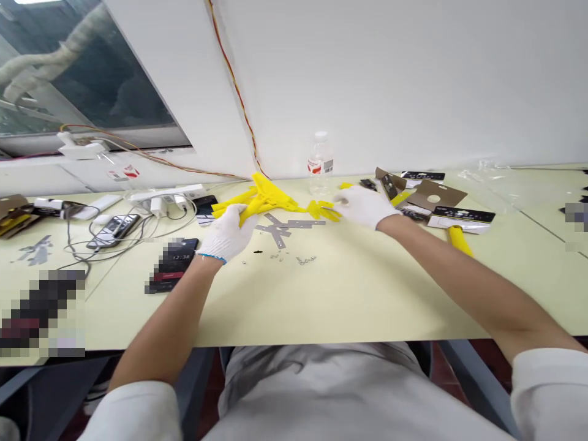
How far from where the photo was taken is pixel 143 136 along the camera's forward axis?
2.122 feet

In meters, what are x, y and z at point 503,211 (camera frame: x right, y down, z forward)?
(0.543, -0.032, 0.508)

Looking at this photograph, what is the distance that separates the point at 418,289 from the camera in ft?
1.151

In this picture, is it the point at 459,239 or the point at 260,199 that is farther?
the point at 459,239

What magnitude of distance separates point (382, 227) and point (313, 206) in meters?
0.260

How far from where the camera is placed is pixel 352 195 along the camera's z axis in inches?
15.50

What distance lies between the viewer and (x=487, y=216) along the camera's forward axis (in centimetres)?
44.2

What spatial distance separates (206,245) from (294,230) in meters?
0.225

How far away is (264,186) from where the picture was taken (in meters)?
0.382

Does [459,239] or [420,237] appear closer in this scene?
[420,237]

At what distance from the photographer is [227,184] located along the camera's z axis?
0.683 m

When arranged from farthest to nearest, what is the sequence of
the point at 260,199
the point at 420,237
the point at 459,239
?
the point at 459,239 > the point at 260,199 > the point at 420,237

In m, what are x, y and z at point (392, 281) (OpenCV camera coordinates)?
(0.182, 0.150, 0.359)

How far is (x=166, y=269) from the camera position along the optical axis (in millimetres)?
437

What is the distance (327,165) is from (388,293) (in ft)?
1.333

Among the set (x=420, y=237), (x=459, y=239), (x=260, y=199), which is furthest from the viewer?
(x=459, y=239)

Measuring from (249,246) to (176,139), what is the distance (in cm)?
55.6

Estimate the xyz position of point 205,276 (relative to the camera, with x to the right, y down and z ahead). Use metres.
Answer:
(-0.139, 0.116, 0.303)

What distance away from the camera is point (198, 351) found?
1.232 feet

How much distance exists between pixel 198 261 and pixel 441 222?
539 mm

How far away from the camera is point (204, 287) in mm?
307

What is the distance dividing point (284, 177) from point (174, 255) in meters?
0.468
